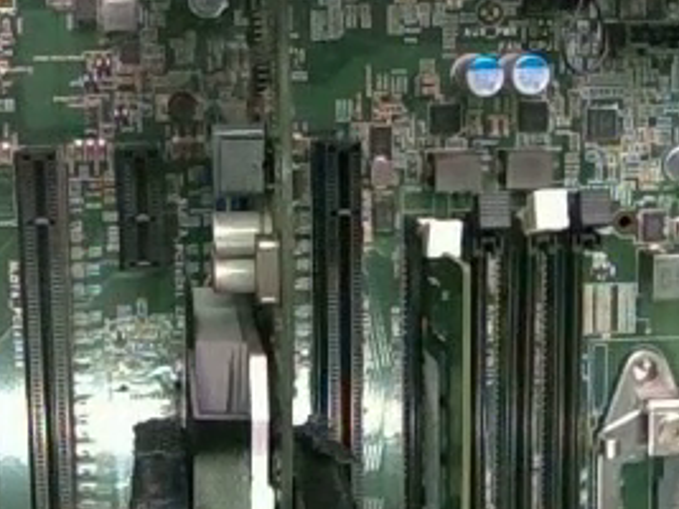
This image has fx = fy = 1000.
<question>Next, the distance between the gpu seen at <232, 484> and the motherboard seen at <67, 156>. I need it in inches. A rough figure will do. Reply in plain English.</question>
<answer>Measured in 3D, the distance from the gpu seen at <232, 484> to the motherboard seen at <67, 156> is 4 in.</answer>
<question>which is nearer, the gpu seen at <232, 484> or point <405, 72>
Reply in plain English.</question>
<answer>For the gpu seen at <232, 484> versus point <405, 72>, closer to the camera is the gpu seen at <232, 484>.</answer>
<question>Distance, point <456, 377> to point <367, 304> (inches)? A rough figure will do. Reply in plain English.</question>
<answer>The direct distance between point <456, 377> and point <367, 304> works out to 1 in.</answer>
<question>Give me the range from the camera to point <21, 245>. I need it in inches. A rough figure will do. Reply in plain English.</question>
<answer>Point <21, 245> lies at roughly 8 in from the camera.</answer>
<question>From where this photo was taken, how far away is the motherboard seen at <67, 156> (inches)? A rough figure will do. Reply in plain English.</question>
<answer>From the viewpoint of this photo, the motherboard seen at <67, 156> is 8 in away.</answer>
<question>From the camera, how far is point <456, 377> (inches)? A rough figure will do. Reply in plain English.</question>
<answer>Measured from the camera, point <456, 377> is 9 in away.</answer>
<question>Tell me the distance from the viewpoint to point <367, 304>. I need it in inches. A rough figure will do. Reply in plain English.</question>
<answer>As far as I can tell, point <367, 304> is 9 in from the camera.</answer>
